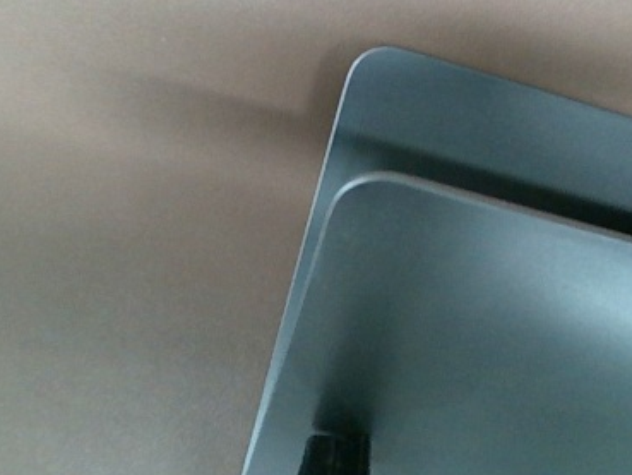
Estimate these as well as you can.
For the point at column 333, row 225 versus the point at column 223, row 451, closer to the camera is the point at column 333, row 225.
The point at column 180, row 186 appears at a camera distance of 18.2 cm.
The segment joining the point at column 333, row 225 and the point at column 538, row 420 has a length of 7.4 cm.
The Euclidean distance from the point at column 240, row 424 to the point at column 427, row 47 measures 13.0 cm.
